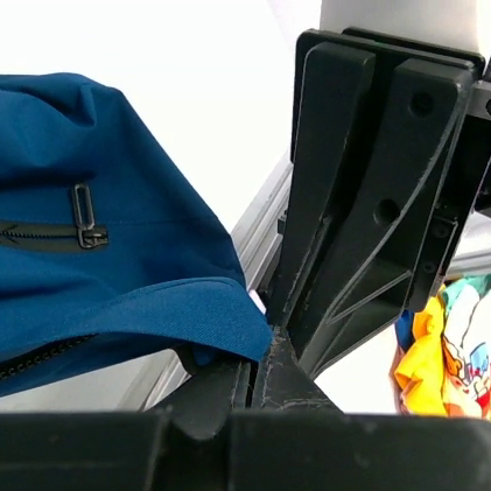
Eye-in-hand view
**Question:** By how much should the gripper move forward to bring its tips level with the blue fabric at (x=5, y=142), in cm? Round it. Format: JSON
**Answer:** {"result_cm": 10}

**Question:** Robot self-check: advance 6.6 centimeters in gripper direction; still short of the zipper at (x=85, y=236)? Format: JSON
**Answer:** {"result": true}

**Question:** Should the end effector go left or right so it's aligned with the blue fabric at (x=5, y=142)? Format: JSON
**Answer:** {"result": "left"}

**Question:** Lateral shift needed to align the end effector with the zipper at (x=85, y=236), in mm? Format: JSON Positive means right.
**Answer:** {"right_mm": -105}

